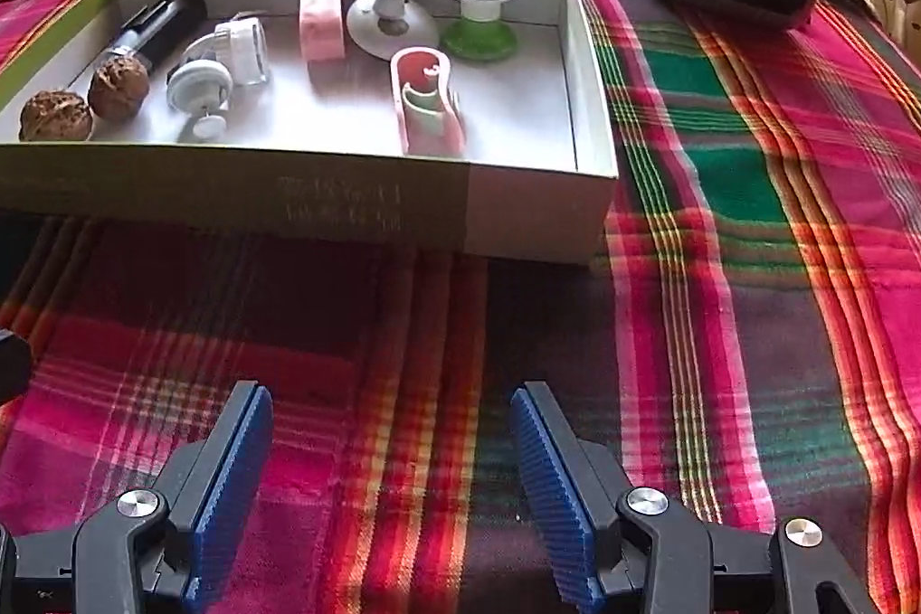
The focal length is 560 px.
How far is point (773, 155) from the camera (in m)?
0.182
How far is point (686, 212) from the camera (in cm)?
16.5
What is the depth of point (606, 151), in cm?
13.9
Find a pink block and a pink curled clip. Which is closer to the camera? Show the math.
Pink block: at (322, 24), depth ≈ 21.5 cm
Pink curled clip: at (427, 110), depth ≈ 18.6 cm
Depths: 18.6 < 21.5
Closer: pink curled clip
